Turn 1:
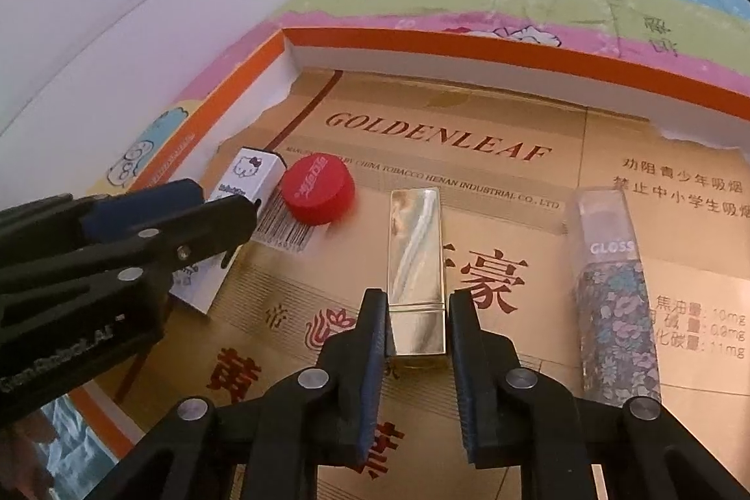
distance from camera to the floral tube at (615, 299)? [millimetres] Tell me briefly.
The floral tube at (615, 299) has a depth from the camera of 107 mm.

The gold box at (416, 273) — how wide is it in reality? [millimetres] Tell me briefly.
To fit around the gold box at (416, 273), the fingers should spread 17 mm.

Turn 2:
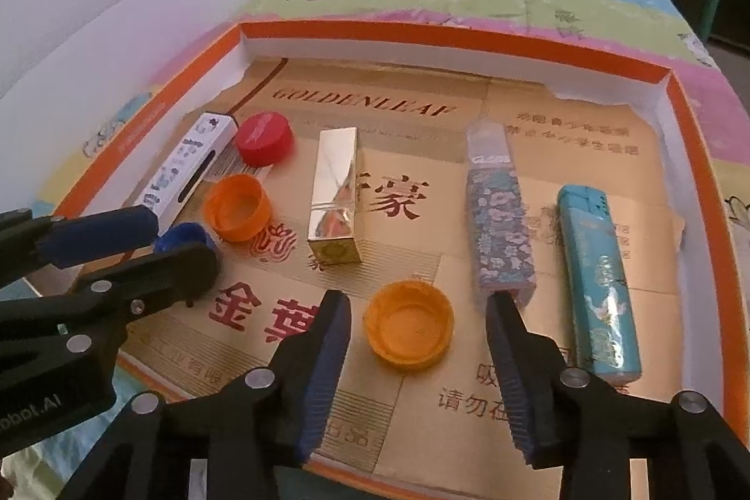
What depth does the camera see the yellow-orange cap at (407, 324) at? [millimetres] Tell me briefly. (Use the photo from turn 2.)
The range from the camera to the yellow-orange cap at (407, 324) is 133 mm.

